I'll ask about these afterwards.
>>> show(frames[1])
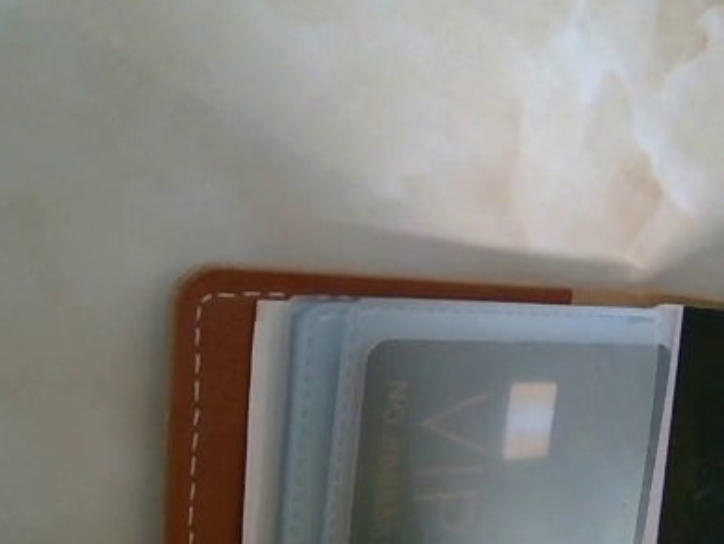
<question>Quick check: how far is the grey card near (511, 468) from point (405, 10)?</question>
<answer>6.2 centimeters</answer>
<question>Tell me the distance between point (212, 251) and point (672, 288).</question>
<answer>8.0 centimeters</answer>
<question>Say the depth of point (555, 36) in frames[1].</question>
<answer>10.7 centimeters</answer>
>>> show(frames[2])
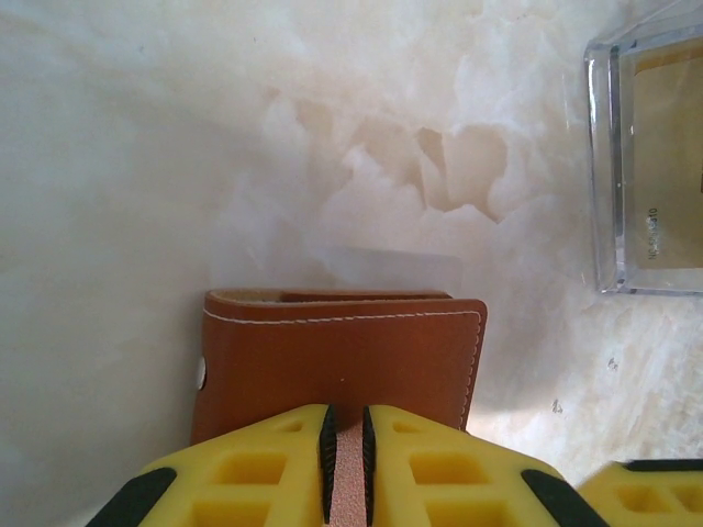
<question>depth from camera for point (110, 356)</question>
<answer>7.9 centimeters</answer>
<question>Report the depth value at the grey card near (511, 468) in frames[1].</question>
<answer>9.8 centimeters</answer>
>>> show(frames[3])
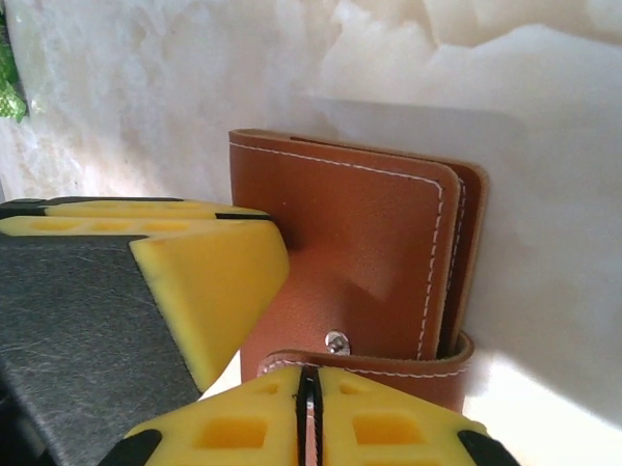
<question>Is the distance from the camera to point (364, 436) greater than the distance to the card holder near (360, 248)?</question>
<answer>No</answer>
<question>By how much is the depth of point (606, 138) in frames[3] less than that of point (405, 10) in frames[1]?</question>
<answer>2.5 centimeters</answer>
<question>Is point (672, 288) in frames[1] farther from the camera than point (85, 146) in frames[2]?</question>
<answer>Yes</answer>
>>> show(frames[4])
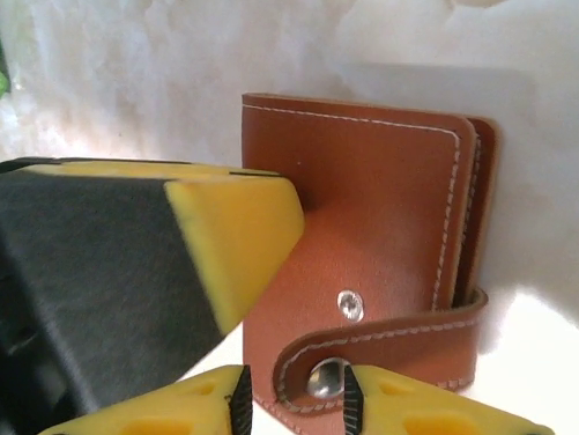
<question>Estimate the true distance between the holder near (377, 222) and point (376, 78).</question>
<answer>3.9 centimeters</answer>
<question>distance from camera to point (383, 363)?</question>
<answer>10.0 centimeters</answer>
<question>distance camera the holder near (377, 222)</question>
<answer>11.1 centimeters</answer>
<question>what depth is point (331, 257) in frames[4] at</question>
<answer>12.5 centimeters</answer>
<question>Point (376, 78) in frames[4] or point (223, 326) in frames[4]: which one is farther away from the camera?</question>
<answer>Point (376, 78) in frames[4]</answer>
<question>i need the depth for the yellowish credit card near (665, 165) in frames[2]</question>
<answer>16.7 centimeters</answer>
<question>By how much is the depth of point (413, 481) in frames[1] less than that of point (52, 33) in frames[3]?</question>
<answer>14.4 centimeters</answer>
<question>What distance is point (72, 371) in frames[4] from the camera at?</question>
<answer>9.3 centimeters</answer>
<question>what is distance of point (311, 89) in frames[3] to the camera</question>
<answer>11.5 centimeters</answer>
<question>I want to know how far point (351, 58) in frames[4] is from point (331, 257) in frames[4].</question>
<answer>5.5 centimeters</answer>
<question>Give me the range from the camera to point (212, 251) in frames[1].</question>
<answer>8.9 centimeters</answer>
